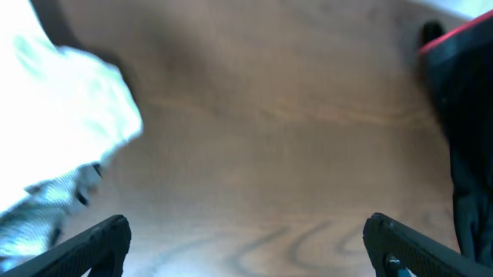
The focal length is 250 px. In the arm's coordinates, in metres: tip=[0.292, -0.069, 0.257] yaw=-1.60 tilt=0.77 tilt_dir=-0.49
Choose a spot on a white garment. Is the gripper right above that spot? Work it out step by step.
White garment: pixel (71, 119)
Going straight down, the gripper lands at: (167, 201)
Gap right in the image: about -0.101 m
Gap up in the image: about 0.075 m
Image right, in the arm's axes = (cos(yaw), sin(yaw)) = (cos(-1.60), sin(-1.60)) = (-0.029, -1.000)
Image up, in the arm's axes = (-sin(yaw), cos(yaw)) = (1.000, -0.029)
Move = gap right * image right + gap up * image up = -0.101 * (-0.029, -1.000) + 0.075 * (1.000, -0.029) = (0.078, 0.099) m
Goal = tip + move = (0.292, -0.069) + (0.078, 0.099) = (0.370, 0.030) m
Distance to move = sqrt(0.078^2 + 0.099^2) = 0.126 m
Lined up (within 0.02 m)? 0.126 >= 0.02, so no
